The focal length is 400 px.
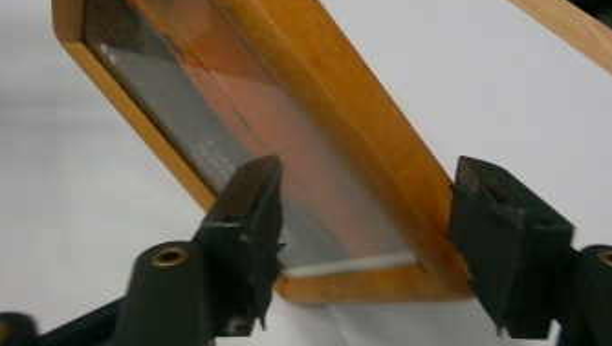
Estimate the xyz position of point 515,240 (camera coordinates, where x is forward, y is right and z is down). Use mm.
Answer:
(71, 39, 13)

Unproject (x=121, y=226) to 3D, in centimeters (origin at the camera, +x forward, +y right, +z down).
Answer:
(23.4, -10.5, 3.0)

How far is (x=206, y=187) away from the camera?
0.704 feet

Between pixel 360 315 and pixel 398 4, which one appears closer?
pixel 360 315

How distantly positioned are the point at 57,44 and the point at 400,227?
1.109ft

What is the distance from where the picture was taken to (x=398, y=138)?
0.329 feet

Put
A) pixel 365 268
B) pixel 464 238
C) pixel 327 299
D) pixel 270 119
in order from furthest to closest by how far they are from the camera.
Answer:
pixel 327 299
pixel 365 268
pixel 270 119
pixel 464 238

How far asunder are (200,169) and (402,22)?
23.5cm

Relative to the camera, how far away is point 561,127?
0.899 feet

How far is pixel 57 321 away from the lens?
20.4cm

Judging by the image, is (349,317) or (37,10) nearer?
(349,317)

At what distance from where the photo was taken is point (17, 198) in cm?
24.6

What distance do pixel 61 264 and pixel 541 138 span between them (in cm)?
30.9

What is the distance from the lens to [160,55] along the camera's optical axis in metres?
0.167

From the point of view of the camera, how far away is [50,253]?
0.225m

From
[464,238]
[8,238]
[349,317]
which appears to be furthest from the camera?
[8,238]

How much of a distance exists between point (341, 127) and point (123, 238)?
0.182 metres

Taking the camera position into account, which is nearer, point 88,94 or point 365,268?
point 365,268

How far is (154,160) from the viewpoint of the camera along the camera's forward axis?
0.260 meters

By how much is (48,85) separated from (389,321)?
289 millimetres

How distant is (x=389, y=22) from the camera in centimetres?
34.5

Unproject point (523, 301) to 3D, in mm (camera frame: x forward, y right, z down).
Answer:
(73, 41, 24)

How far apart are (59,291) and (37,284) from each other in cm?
1.3
